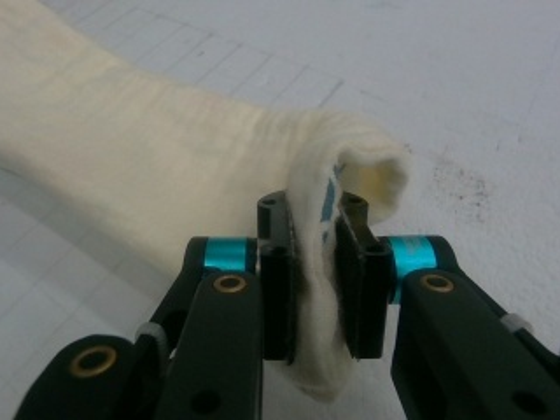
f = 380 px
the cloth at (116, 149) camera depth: 14.0 centimeters
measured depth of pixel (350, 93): 17.0 centimeters
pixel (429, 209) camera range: 13.4 centimeters
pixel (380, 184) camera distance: 11.8 centimeters
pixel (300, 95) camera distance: 17.0 centimeters
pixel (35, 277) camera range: 12.5 centimeters
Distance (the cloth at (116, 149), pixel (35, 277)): 5.2 centimeters
